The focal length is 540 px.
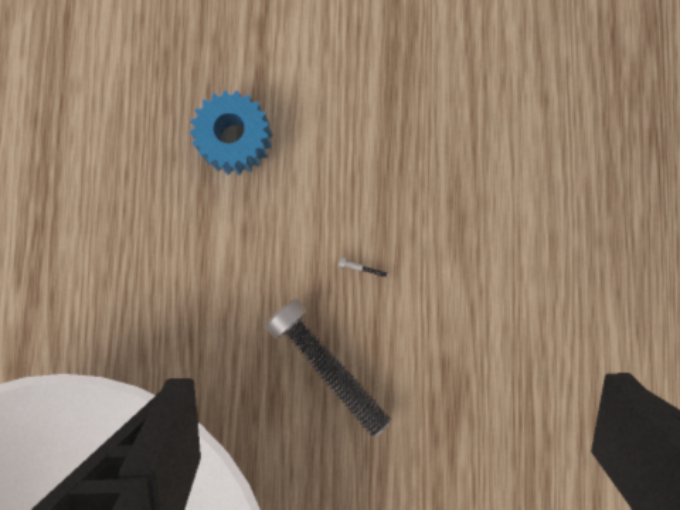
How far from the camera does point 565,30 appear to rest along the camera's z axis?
0.258 meters

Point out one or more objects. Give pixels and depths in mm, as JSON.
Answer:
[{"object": "bolt", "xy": [329, 367], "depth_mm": 231}, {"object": "gear", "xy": [225, 118], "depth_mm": 242}]

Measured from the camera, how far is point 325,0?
25.8cm

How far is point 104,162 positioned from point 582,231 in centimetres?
22.4

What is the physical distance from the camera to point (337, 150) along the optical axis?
0.252m

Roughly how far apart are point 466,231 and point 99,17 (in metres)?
0.200

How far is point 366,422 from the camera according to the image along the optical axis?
0.749ft

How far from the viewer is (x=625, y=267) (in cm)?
24.8

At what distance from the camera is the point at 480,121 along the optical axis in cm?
25.4

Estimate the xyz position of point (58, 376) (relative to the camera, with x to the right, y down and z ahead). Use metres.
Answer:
(-0.101, 0.044, 0.195)

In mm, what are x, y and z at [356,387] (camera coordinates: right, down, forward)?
(7, 56, 230)

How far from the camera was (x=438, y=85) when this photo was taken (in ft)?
0.836

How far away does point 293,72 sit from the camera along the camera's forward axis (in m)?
0.255

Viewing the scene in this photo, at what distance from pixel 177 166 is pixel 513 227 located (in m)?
0.158

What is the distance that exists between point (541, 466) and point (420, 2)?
0.222 metres
